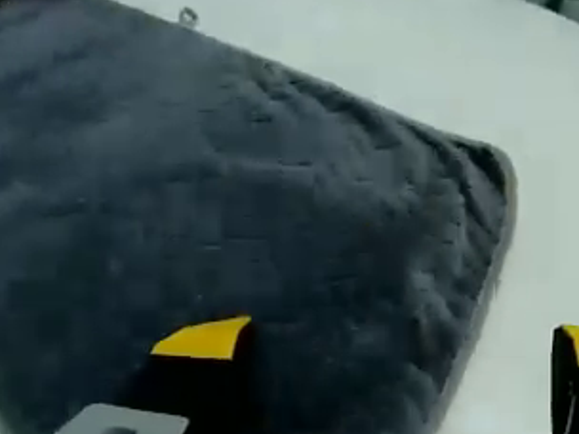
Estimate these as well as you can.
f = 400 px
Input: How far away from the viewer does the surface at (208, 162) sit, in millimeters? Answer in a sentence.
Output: From where the picture was taken, the surface at (208, 162) is about 243 mm away.
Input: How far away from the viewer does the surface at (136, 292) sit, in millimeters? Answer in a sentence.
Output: From where the picture was taken, the surface at (136, 292) is about 182 mm away.
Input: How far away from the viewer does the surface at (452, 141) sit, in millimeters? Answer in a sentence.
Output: From where the picture was taken, the surface at (452, 141) is about 276 mm away.
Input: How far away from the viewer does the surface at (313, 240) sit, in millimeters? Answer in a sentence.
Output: From where the picture was taken, the surface at (313, 240) is about 210 mm away.
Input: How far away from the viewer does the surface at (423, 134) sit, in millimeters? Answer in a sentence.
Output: From where the picture was taken, the surface at (423, 134) is about 278 mm away.
